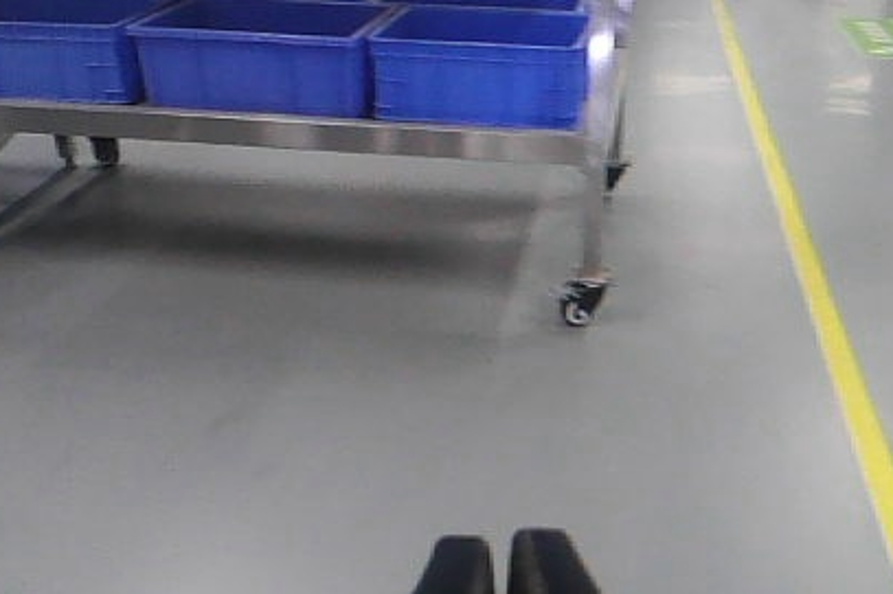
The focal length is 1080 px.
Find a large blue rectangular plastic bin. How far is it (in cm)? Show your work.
Position in the image: (450, 64)
Edge pixels: (373, 63), (583, 70)
Apparent size = √((583 - 373)² + (70 - 63)²) = 210 px
True size ≈ 40.1 cm
Depth = focal length · true size / apparent size = 1080 · 40.1 / 210 = 206.2 cm
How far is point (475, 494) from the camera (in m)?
1.694
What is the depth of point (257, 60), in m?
2.090
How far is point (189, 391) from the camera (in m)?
1.947
